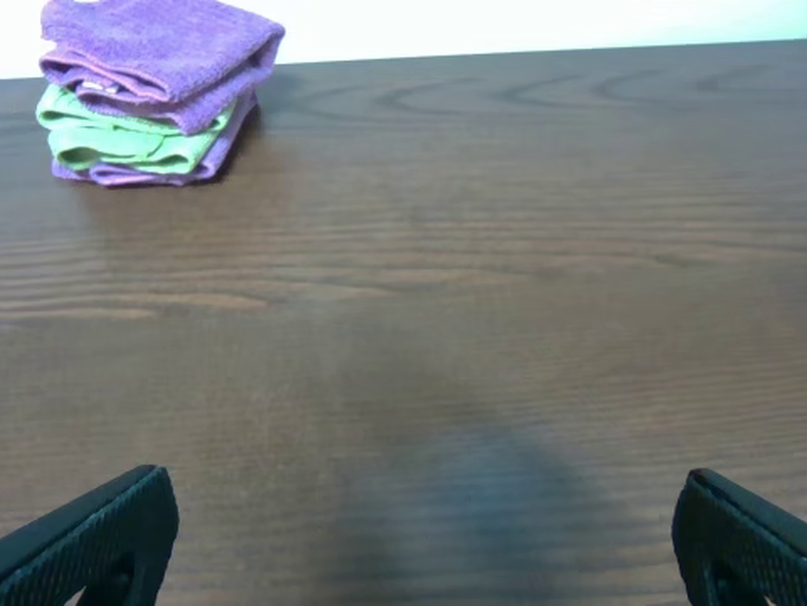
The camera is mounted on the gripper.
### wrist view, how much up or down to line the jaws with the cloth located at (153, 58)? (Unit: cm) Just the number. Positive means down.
-6.0

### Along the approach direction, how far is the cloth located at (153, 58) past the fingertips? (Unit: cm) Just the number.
33.5

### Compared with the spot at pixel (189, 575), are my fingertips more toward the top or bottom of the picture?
Top

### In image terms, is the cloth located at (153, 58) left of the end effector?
Yes

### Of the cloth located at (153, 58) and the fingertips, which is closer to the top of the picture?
The cloth located at (153, 58)

